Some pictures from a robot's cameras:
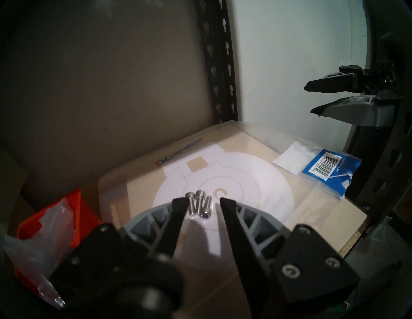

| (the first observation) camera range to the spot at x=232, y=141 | 220mm |
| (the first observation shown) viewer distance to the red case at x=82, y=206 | 137mm |
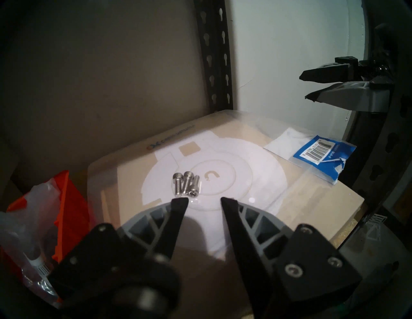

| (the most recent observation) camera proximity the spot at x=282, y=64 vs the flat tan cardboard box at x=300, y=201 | The flat tan cardboard box at x=300, y=201 |
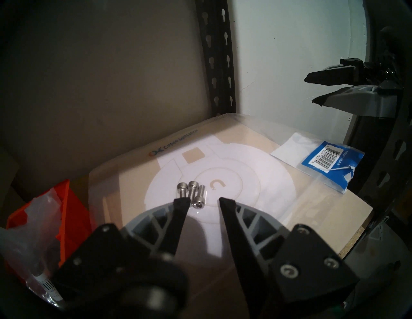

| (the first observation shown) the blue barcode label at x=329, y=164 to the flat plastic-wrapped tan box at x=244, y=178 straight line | 87mm |
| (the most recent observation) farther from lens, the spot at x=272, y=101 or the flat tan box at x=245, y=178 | The spot at x=272, y=101 |
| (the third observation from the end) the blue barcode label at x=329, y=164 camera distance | 144mm |
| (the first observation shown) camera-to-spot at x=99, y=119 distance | 249mm |
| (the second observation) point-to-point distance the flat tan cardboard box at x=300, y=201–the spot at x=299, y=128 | 107mm |
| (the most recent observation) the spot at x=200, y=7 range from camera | 214mm |
